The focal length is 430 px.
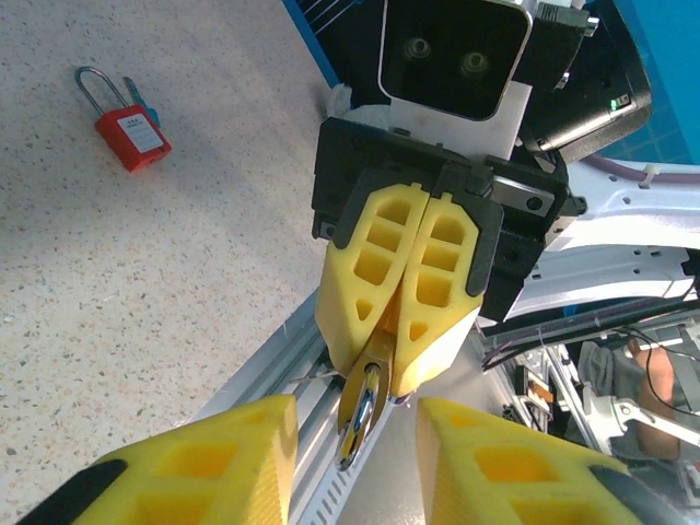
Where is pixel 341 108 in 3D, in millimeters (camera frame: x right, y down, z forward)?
(-12, -222, 616)

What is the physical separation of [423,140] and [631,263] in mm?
328

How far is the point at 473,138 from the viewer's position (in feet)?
0.552

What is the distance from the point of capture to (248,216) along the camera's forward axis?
0.446 metres

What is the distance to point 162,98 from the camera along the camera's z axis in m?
0.406

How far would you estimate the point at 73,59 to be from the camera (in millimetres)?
345

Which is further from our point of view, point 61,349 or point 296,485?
point 296,485

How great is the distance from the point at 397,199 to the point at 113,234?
265 millimetres

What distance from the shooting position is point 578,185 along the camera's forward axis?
0.983ft

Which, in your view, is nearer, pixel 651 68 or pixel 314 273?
pixel 314 273

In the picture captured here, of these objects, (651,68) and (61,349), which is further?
(651,68)

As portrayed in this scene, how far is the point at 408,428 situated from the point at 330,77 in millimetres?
562

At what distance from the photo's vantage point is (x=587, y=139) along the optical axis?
0.217 m

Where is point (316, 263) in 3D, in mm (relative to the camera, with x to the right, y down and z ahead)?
(-40, 1, 509)

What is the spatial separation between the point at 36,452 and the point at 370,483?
32.0cm

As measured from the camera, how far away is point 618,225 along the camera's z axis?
0.305m

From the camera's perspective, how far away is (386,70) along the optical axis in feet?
0.467
